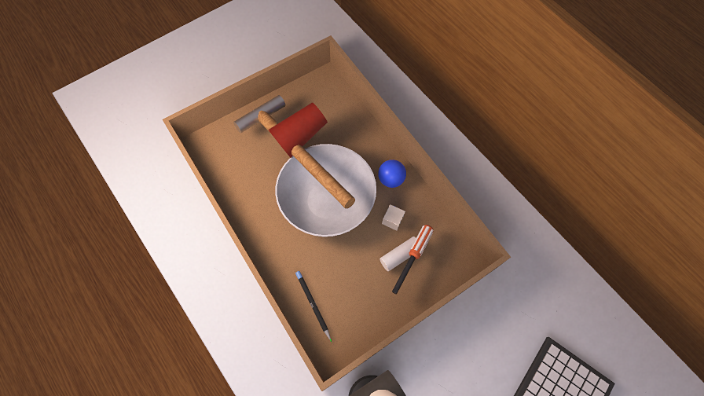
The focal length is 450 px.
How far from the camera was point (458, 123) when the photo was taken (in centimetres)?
125.3

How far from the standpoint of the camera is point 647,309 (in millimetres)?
1039

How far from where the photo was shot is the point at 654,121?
0.753 meters

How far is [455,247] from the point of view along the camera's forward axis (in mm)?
889

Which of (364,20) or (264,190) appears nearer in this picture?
(264,190)

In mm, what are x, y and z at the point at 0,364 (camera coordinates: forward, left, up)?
(1592, 1239, -586)

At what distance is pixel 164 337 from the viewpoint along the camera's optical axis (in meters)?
1.637

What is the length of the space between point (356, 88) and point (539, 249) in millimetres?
511

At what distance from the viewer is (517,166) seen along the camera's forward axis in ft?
3.744

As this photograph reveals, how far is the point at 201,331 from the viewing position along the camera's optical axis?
0.821 metres

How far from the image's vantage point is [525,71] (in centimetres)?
93.1

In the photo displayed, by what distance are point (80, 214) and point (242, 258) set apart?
1.285 m

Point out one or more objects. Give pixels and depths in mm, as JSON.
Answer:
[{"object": "screwdriver", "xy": [415, 253], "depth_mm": 829}, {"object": "cup", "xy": [298, 128], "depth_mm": 854}, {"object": "ball", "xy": [392, 174], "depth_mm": 888}, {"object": "pen", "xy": [313, 304], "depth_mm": 831}]

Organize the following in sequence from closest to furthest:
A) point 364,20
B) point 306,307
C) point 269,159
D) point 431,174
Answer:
point 306,307 < point 431,174 < point 269,159 < point 364,20

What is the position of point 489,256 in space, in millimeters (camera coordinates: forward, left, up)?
(861, -263, -112)

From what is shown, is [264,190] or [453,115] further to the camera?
[453,115]

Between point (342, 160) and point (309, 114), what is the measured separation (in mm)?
120

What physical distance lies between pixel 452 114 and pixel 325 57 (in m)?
0.411
